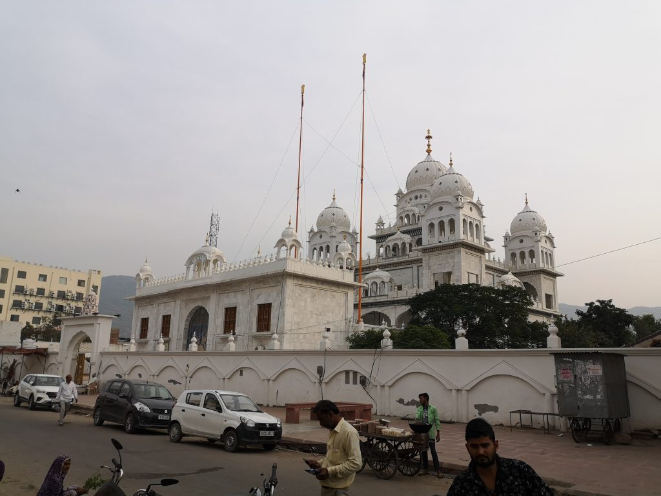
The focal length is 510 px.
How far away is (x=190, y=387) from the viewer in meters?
24.9

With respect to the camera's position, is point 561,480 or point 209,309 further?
point 209,309

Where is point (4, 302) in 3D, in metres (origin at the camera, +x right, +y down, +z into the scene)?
(-39.97, 6.68, 62.66)

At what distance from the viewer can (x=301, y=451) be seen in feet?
37.5

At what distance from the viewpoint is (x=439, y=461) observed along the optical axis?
9.59 meters

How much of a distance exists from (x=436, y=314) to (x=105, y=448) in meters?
24.2

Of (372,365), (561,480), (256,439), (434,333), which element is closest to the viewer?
(561,480)

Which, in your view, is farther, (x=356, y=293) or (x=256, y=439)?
(x=356, y=293)

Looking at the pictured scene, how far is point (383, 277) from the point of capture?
157 feet

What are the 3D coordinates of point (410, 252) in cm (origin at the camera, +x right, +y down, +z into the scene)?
(804, 42, 5119)

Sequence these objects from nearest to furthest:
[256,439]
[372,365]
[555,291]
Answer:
[256,439]
[372,365]
[555,291]

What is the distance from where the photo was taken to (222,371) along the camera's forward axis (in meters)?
23.1

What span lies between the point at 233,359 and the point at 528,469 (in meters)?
20.9

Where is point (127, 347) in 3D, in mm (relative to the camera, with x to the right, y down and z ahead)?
(-12526, 6114, 31562)

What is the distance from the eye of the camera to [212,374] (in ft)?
77.8

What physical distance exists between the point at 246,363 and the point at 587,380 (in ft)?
46.1

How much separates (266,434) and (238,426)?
2.04ft

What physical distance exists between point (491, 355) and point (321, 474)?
11.7 meters

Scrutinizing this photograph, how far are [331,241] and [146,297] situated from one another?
27.6m

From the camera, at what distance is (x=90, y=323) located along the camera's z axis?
3086 cm

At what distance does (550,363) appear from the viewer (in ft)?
45.6

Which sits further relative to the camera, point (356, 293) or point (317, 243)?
point (317, 243)

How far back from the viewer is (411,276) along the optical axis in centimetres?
4916
